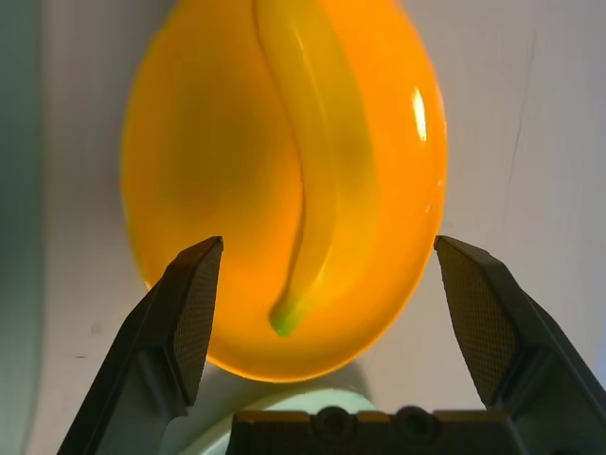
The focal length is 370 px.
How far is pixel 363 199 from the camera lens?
19.3cm

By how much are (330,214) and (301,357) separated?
7.2 cm

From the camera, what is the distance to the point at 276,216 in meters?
0.17

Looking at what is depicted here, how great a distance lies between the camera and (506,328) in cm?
8.3

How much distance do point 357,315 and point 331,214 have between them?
5.9 cm

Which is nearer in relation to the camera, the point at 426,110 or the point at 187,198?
the point at 187,198

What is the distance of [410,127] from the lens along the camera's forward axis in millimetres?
207

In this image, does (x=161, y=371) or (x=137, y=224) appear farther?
(x=137, y=224)

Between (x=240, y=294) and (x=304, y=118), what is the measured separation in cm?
8.5

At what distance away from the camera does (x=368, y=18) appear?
179 millimetres

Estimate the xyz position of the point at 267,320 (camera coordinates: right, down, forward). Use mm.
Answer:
(-15, 45, 179)

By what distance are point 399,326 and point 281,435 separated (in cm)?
18.8

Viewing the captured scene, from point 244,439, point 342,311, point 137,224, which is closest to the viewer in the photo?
point 244,439

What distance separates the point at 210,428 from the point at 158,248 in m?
0.09

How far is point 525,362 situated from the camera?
78 mm

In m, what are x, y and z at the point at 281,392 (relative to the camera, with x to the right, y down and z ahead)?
(-0.008, 0.085, 0.191)

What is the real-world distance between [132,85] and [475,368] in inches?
5.33

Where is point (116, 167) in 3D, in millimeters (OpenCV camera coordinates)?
(-61, -20, 126)

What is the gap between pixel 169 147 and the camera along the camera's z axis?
14.0 cm

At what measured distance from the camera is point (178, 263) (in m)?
0.10

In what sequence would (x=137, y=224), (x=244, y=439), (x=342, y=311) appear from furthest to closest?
(x=342, y=311) → (x=137, y=224) → (x=244, y=439)

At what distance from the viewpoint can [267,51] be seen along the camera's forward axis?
0.15m

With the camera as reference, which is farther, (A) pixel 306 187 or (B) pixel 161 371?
(A) pixel 306 187
